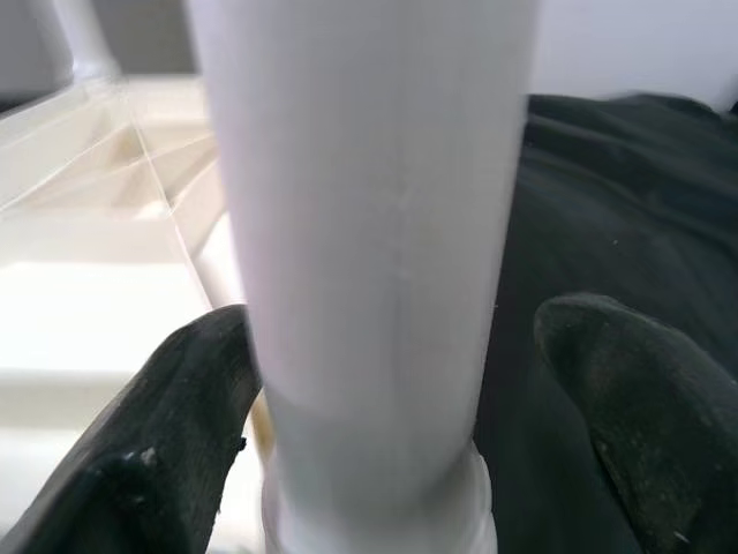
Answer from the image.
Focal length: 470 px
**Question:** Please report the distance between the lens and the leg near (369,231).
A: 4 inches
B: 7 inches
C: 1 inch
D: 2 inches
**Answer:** D

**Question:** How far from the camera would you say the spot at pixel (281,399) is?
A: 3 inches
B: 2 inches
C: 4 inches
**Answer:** A

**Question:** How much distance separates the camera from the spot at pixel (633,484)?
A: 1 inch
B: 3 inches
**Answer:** B

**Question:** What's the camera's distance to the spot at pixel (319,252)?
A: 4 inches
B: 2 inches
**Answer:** B

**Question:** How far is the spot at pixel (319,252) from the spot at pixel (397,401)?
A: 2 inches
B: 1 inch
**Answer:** B

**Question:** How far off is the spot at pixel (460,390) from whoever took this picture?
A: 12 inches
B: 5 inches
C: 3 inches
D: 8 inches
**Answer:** C

